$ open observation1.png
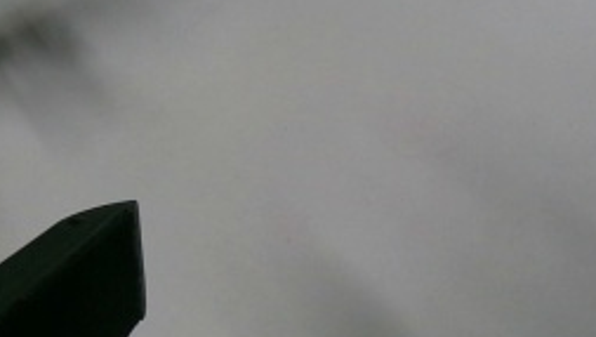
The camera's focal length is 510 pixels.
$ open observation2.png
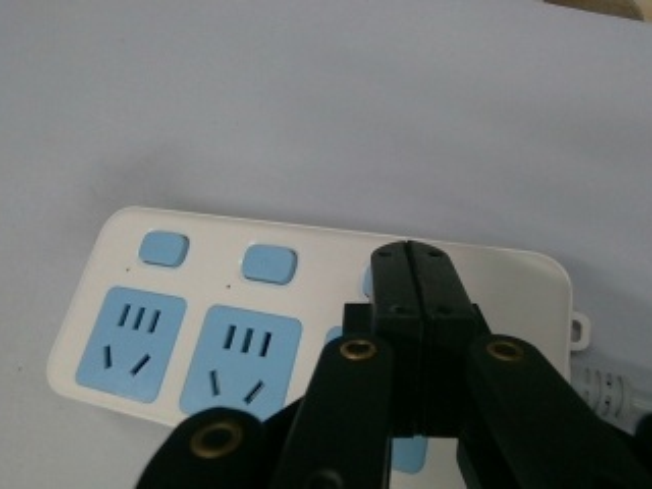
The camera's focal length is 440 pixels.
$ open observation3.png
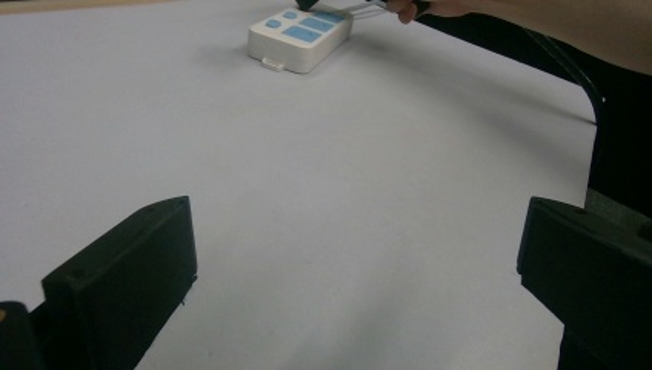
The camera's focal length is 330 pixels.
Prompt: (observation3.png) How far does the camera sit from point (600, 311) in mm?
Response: 65 millimetres.

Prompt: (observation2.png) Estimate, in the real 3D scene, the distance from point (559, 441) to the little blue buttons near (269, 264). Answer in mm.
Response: 107 millimetres.

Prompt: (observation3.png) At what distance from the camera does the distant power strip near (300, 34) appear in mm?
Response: 343 millimetres.

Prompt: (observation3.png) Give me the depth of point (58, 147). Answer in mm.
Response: 205 millimetres.

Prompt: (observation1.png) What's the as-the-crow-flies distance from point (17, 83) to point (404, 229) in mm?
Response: 273 millimetres.

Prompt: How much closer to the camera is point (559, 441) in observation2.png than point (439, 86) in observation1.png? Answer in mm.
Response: 156 millimetres.

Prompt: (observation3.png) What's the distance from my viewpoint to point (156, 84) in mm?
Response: 276 millimetres.

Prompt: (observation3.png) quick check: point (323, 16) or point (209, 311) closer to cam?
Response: Point (209, 311).

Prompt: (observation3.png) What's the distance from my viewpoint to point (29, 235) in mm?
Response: 160 millimetres.

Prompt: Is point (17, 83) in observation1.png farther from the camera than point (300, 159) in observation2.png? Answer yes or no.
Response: Yes.

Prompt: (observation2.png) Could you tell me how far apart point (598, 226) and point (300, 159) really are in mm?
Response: 118 millimetres.

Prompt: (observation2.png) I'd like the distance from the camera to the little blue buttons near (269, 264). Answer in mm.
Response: 145 millimetres.

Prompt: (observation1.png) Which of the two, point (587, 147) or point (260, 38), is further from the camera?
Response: Point (260, 38).

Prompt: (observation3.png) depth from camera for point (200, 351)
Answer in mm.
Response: 139 millimetres.

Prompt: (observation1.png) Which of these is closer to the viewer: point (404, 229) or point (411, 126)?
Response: Point (404, 229).

